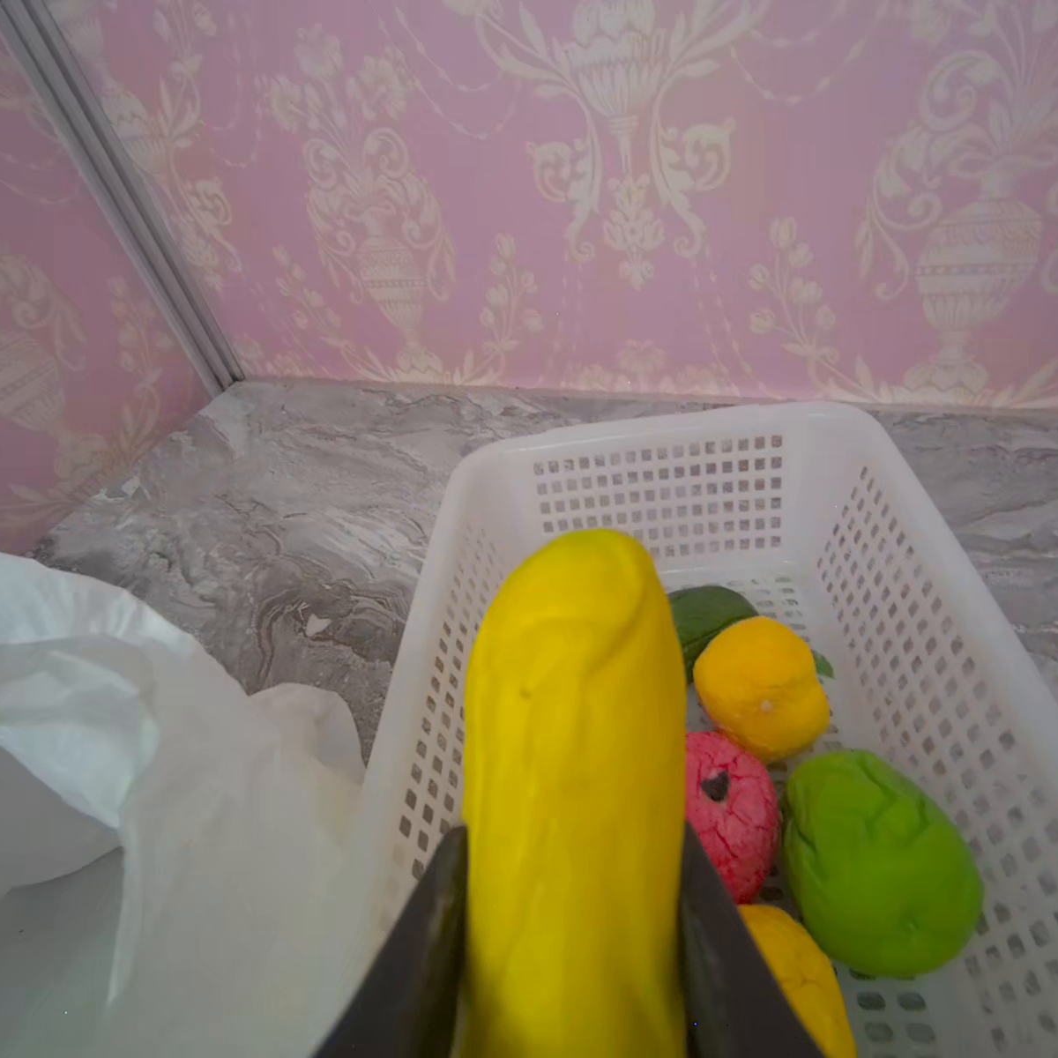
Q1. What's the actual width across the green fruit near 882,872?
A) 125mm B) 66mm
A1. B

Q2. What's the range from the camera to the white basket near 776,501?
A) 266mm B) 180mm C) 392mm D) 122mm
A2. C

